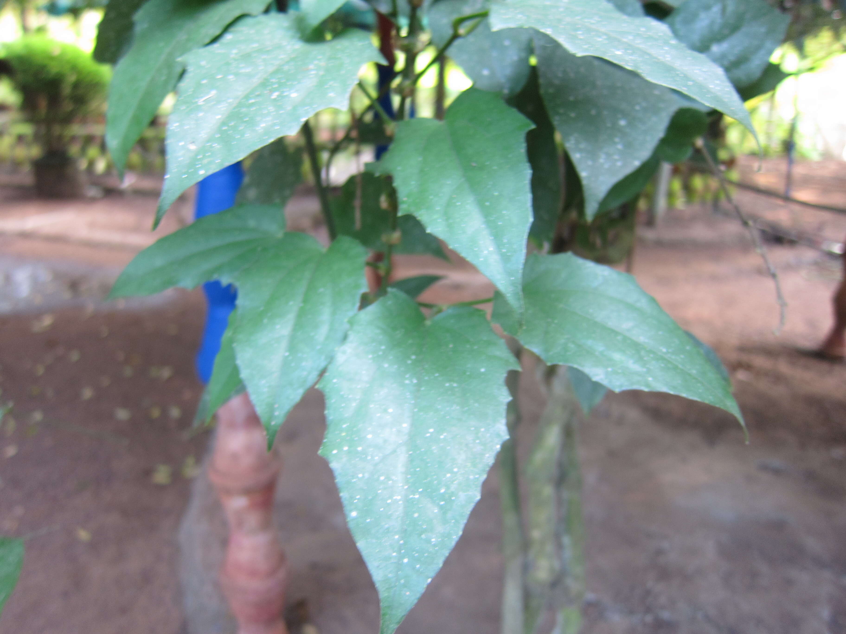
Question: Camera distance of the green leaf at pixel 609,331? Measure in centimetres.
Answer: 41.0 centimetres.

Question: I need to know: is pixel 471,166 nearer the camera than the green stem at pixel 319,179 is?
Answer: Yes.

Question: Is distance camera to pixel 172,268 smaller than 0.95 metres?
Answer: Yes.

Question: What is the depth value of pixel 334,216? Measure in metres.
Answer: 0.517 metres.

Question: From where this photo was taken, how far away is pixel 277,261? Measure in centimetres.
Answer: 43.6 centimetres.

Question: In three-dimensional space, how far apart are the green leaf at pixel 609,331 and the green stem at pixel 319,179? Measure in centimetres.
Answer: 19.9 centimetres.

